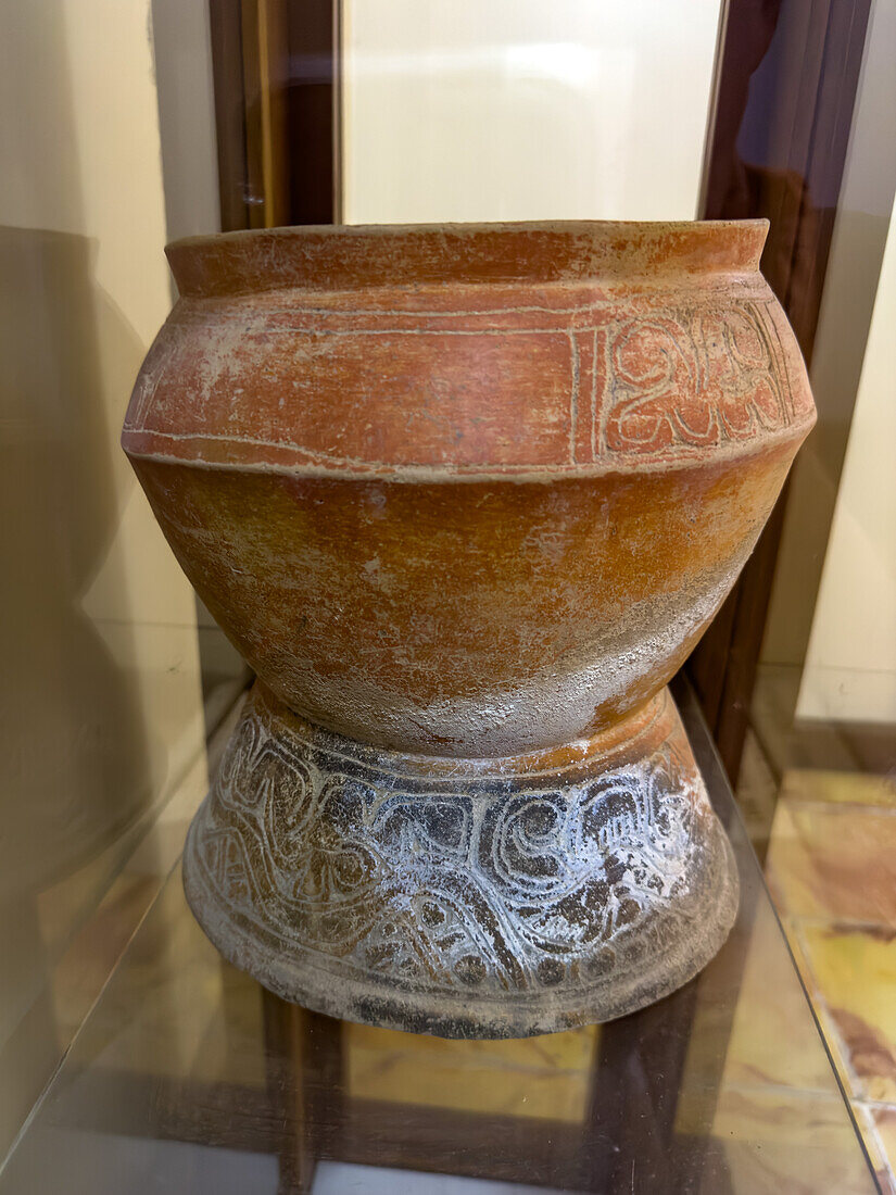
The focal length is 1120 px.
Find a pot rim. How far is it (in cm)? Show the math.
Location: (462, 252)
Edge pixels: (169, 262), (762, 242)
Apparent span = sqrt((762 - 169)**2 + (262 - 242)**2) = 593 px
True span ~ 19.5 cm
Depth = focal length * true span / apparent span = 1120 * 19.5 / 593 = 36.8 cm
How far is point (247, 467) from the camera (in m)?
0.366
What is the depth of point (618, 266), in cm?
37.2
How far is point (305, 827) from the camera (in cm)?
47.4
